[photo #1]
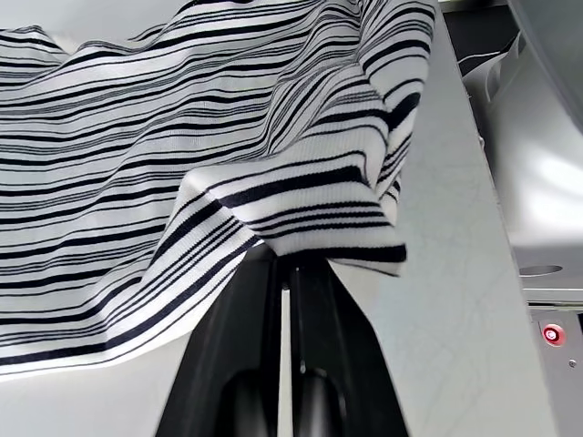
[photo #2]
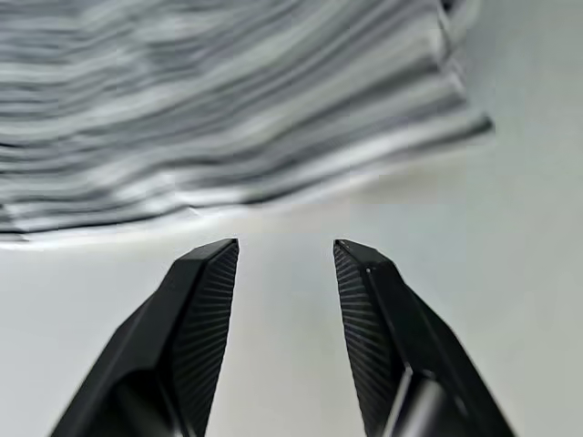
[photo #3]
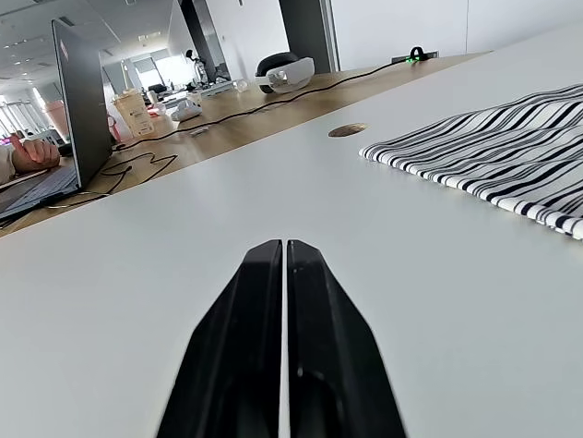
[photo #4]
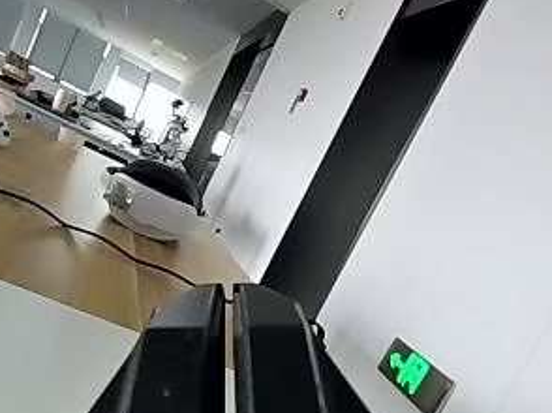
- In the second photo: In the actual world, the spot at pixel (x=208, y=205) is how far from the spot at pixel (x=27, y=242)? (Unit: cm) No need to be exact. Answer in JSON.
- {"result_cm": 13}
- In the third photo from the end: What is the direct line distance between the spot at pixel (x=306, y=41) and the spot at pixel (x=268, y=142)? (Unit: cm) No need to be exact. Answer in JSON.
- {"result_cm": 5}
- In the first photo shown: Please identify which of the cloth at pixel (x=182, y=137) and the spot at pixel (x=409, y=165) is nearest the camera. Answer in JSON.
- {"result": "spot at pixel (x=409, y=165)"}
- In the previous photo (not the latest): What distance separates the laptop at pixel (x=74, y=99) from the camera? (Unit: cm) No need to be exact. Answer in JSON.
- {"result_cm": 45}
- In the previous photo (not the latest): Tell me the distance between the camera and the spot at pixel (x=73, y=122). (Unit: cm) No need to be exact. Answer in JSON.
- {"result_cm": 44}
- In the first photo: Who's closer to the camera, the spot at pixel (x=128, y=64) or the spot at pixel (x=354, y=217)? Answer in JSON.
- {"result": "spot at pixel (x=354, y=217)"}
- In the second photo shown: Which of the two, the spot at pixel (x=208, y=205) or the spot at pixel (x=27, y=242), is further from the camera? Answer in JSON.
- {"result": "spot at pixel (x=27, y=242)"}
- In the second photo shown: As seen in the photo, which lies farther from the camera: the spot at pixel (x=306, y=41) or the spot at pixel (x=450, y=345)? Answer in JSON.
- {"result": "spot at pixel (x=306, y=41)"}
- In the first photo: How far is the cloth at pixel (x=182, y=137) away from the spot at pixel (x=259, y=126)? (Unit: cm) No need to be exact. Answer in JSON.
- {"result_cm": 4}
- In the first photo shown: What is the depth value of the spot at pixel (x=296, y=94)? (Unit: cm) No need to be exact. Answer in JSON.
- {"result_cm": 14}
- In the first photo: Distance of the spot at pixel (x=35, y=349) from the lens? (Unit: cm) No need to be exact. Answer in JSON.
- {"result_cm": 13}
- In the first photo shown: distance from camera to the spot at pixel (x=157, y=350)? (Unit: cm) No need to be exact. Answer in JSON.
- {"result_cm": 11}
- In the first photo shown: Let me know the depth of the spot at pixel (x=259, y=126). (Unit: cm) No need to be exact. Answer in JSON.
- {"result_cm": 15}
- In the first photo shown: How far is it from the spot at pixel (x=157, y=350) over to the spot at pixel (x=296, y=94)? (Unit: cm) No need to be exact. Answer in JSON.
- {"result_cm": 13}
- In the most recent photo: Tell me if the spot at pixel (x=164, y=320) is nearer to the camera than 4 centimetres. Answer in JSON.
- {"result": false}
